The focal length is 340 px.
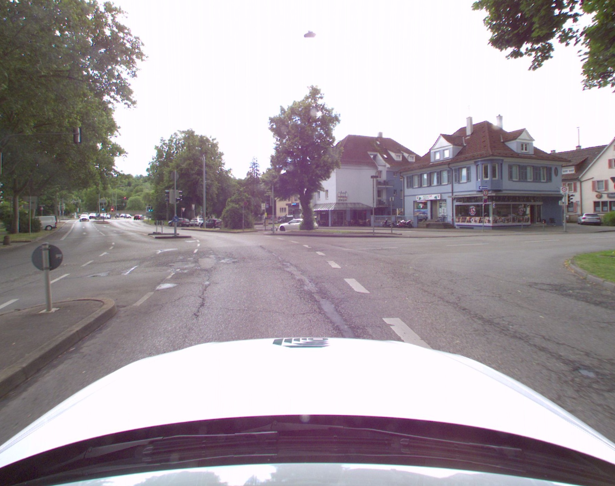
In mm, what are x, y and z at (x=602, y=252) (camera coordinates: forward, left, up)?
(14132, -11816, -313)

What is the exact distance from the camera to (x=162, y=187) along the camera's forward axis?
6393cm

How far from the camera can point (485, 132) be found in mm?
37513

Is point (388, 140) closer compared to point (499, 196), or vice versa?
point (499, 196)

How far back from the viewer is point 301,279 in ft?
26.5

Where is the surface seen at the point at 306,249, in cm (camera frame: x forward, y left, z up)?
(1527, 5, -22)

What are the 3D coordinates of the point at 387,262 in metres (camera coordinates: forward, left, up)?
(10.93, -2.53, -0.56)

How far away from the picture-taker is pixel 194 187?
205ft

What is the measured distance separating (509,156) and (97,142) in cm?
3701

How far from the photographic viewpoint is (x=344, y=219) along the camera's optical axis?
52232 mm

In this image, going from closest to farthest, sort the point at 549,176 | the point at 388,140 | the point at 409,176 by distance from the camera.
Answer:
1. the point at 549,176
2. the point at 409,176
3. the point at 388,140

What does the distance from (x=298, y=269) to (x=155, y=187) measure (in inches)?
3025

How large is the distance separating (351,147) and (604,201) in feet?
109

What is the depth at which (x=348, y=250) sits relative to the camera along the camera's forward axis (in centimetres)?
1430

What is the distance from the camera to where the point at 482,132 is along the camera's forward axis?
37873 millimetres

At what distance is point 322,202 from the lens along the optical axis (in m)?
51.7

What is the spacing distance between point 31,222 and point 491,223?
156ft

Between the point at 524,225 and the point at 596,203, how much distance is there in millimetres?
21599

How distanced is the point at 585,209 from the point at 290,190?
41.7 metres

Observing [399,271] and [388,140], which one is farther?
[388,140]

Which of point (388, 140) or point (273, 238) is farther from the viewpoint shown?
point (388, 140)

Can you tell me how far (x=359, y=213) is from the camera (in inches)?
2255

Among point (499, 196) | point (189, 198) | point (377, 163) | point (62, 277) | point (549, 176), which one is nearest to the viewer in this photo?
point (62, 277)
